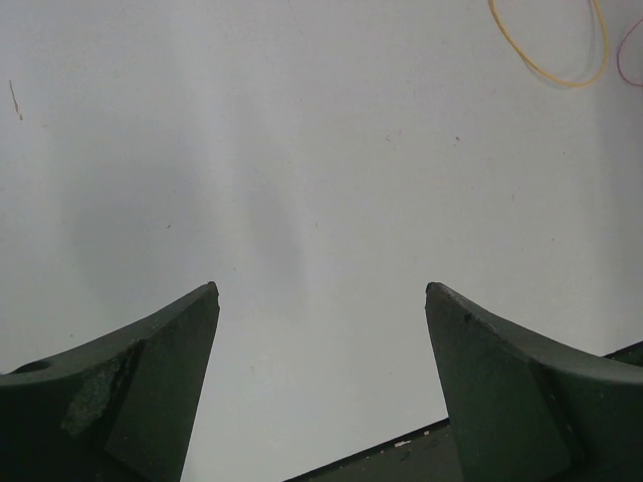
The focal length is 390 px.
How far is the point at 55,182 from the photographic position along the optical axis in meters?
0.261

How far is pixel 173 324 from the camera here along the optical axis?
0.105 metres

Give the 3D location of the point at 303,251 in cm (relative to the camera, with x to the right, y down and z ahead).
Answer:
(-1.7, 0.6, 31.5)

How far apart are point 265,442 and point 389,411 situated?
0.109 metres

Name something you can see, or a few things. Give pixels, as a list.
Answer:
- orange-yellow cable (546, 73)

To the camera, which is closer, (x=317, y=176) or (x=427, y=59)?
(x=317, y=176)

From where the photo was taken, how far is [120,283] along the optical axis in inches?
10.79

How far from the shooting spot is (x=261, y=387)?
0.306m

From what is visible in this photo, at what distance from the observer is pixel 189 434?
12.0 cm

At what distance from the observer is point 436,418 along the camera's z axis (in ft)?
1.166

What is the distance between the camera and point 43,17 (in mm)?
257

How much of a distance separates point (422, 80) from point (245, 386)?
0.296m

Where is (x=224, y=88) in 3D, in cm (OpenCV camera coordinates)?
(-7.5, -11.7, 29.3)

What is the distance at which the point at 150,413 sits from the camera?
0.300ft

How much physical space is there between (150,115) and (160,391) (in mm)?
237

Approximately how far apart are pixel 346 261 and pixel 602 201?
0.295 metres

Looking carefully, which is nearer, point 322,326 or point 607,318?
point 322,326
